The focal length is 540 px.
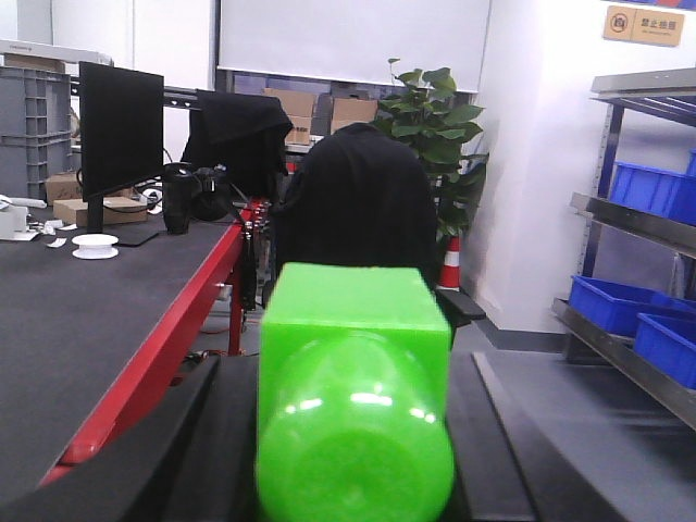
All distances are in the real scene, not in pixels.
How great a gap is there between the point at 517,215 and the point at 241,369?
2.715 m

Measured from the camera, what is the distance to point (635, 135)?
8.397ft

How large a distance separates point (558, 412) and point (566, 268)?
753 mm

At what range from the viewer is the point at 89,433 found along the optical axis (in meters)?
0.646

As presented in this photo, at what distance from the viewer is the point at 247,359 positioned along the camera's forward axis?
0.111 m

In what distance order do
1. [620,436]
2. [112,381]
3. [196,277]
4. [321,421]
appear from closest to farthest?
[321,421] → [112,381] → [196,277] → [620,436]

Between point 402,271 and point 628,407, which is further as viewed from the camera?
point 628,407

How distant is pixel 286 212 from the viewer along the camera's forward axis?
1739 millimetres

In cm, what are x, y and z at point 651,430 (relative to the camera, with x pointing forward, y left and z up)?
(220.9, -129.9, -79.7)

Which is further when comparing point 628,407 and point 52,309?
point 628,407

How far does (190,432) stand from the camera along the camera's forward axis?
3.53 inches

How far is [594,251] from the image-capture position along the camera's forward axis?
2601mm

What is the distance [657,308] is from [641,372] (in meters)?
0.348

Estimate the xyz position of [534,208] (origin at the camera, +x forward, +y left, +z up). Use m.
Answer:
(2.658, -0.985, 0.136)

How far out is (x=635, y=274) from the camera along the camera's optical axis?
268.2 cm

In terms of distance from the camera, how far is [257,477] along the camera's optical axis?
81 millimetres

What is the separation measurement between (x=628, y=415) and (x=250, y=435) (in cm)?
264.6

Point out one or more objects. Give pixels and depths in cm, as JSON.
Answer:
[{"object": "bright green block", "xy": [353, 326], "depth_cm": 8.9}, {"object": "monitor", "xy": [119, 131], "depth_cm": 141.9}]
